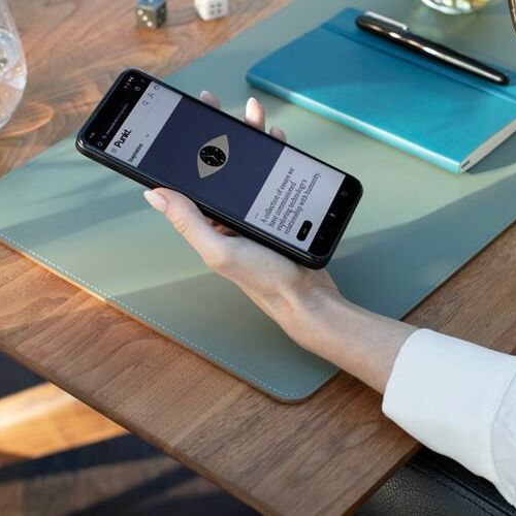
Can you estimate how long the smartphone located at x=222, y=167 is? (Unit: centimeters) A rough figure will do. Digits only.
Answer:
15
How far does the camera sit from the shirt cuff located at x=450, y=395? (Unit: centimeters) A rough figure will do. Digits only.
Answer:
95
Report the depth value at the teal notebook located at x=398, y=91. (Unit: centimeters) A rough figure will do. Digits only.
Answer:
115
